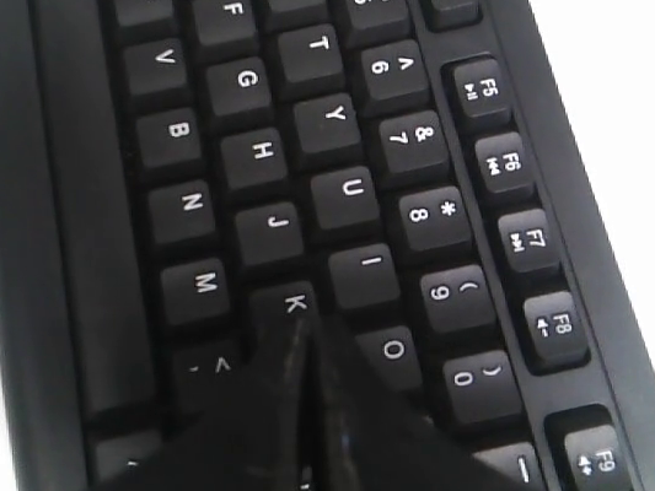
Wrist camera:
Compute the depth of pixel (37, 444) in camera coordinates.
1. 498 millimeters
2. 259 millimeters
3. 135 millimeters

3

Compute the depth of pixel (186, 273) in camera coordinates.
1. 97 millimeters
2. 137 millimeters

2

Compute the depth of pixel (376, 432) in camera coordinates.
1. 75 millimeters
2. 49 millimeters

1

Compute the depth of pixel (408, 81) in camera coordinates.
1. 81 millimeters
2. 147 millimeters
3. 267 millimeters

2

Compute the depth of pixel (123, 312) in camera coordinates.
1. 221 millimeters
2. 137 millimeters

2

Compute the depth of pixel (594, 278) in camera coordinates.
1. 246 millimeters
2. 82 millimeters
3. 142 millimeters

3

